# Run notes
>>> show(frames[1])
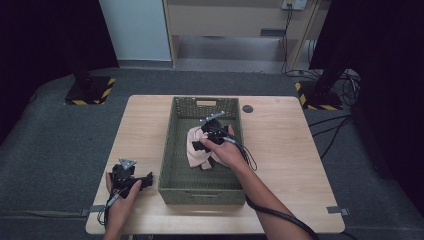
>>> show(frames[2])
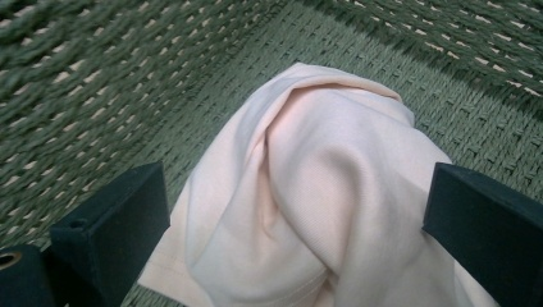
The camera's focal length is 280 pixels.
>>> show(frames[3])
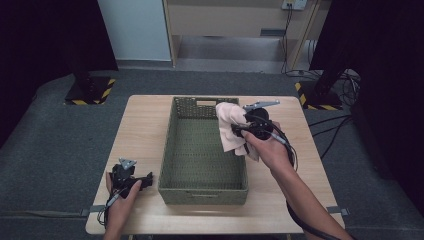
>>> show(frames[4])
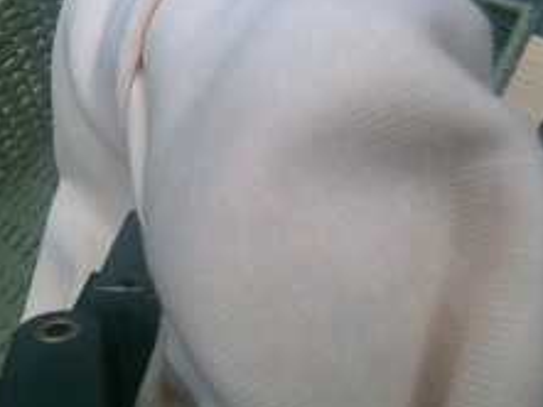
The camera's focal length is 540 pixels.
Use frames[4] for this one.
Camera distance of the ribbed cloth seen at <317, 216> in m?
0.061
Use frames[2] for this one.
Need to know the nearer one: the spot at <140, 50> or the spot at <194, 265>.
spot at <194, 265>
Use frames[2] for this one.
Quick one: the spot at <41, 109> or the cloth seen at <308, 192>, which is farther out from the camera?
spot at <41, 109>
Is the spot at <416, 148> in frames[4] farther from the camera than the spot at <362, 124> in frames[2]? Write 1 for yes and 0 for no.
0
